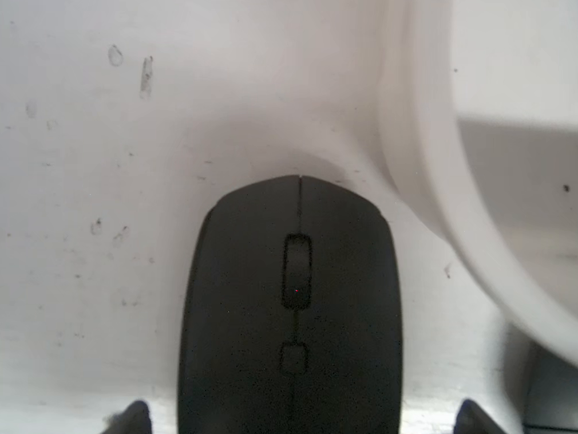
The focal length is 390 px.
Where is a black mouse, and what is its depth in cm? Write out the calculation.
Position in the image: (289, 383)
Opposite edges: (180, 358), (401, 369)
Size in pixels = sqrt((401 - 180)^2 + (369 - 358)^2) = 221 px
True size: about 5.6 cm
Distance = focal length * true size / size in pixels = 390 * 5.6 / 221 = 9.9 cm
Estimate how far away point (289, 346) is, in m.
0.092
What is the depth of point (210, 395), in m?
0.093
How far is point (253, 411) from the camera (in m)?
0.091
